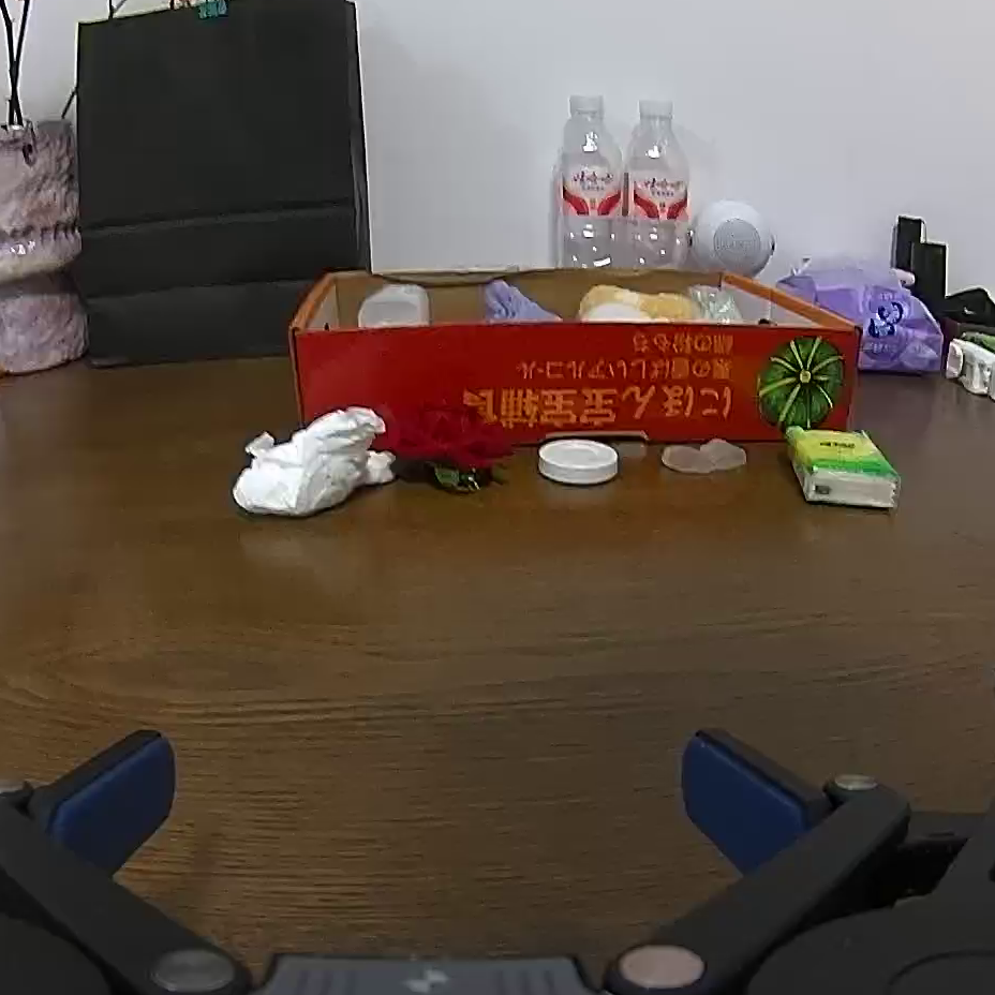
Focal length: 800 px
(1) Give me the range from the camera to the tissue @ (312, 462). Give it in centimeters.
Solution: The tissue @ (312, 462) lies at roughly 35.1 cm from the camera.
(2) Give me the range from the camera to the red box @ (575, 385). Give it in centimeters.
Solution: The red box @ (575, 385) lies at roughly 42.1 cm from the camera.
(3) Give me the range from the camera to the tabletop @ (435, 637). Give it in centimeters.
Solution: The tabletop @ (435, 637) lies at roughly 27.6 cm from the camera.
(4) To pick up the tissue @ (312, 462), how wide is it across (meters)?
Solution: The width across the tissue @ (312, 462) works out to 0.038 m.
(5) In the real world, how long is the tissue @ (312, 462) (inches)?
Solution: At full length, the tissue @ (312, 462) measures close to 2.7 in.
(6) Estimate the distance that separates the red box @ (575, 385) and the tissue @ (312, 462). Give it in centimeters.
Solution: As the crow flies, the red box @ (575, 385) to the tissue @ (312, 462) is 15.6 cm.
